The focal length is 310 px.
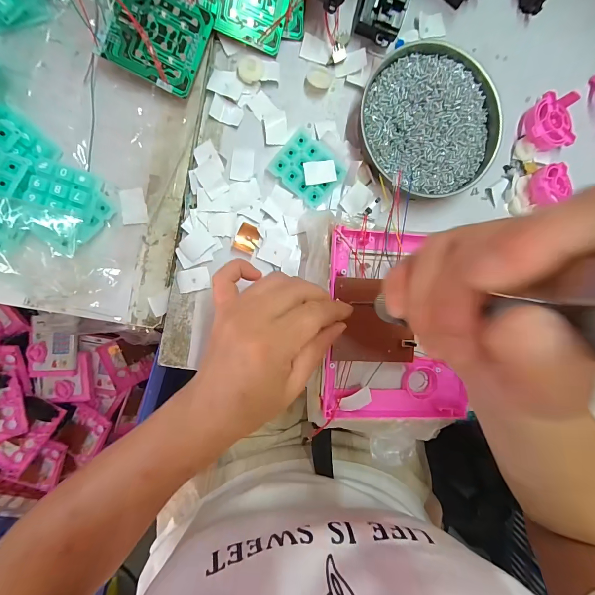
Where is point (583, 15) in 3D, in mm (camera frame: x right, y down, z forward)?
(302, -299, 324)

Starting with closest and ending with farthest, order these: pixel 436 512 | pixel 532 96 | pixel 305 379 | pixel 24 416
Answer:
pixel 305 379 < pixel 532 96 < pixel 436 512 < pixel 24 416

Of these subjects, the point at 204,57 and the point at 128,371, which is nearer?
the point at 204,57

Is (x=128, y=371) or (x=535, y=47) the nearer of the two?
(x=535, y=47)

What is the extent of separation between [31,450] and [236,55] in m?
0.990

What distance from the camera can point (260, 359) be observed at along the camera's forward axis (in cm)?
17.9

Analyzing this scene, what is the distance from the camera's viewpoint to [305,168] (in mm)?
281

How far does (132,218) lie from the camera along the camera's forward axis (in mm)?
269

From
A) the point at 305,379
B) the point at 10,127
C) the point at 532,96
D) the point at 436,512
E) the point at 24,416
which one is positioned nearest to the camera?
the point at 305,379

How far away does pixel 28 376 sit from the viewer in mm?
791

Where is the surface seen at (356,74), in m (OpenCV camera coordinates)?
(0.056, -0.211, 0.290)

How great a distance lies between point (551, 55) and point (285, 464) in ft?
1.718

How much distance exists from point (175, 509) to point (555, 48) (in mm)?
657

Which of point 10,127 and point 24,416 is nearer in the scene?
point 10,127

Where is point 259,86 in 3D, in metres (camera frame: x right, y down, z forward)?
(-0.035, -0.193, 0.280)

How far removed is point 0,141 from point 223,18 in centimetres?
20.3

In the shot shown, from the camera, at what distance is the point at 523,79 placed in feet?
1.046

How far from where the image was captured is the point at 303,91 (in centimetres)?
28.6

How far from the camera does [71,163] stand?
26.0 cm

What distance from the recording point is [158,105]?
0.864 feet

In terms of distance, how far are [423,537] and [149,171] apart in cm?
35.6

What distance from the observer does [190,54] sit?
253 millimetres

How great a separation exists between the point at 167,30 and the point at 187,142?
0.083 meters
